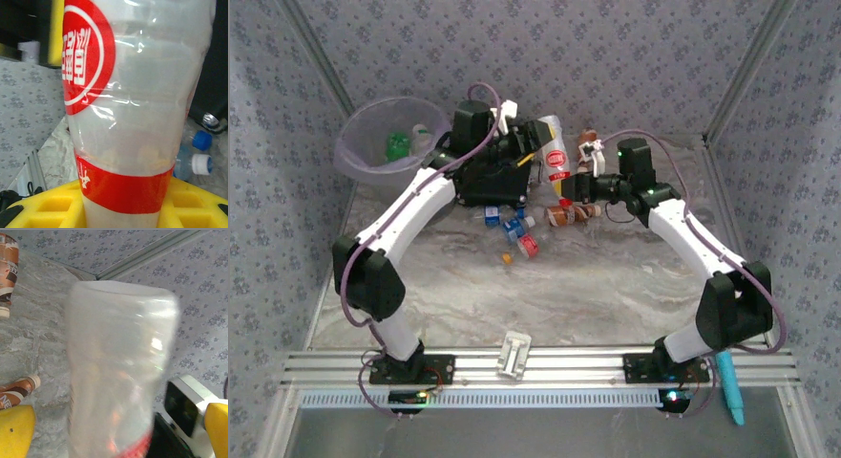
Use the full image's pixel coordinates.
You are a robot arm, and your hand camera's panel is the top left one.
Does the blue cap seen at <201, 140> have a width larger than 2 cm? Yes.
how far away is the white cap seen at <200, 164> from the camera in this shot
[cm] Approx. 27.2 cm.
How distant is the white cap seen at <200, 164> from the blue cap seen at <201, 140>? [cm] Approx. 4.4 cm.
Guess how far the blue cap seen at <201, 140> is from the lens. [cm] Approx. 29.9 cm.
